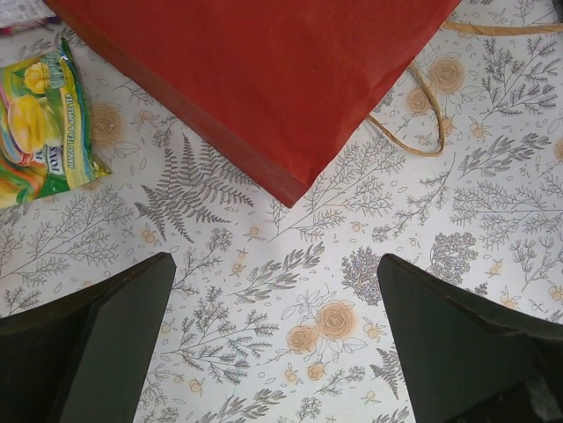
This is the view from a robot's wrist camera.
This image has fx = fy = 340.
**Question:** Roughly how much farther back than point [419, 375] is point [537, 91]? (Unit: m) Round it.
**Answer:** 0.27

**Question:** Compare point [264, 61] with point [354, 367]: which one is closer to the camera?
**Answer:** point [264, 61]

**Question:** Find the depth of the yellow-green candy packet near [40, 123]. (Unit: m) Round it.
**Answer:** 0.31

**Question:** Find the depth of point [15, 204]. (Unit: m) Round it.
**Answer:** 0.32

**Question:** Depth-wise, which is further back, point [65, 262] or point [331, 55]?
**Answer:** point [65, 262]

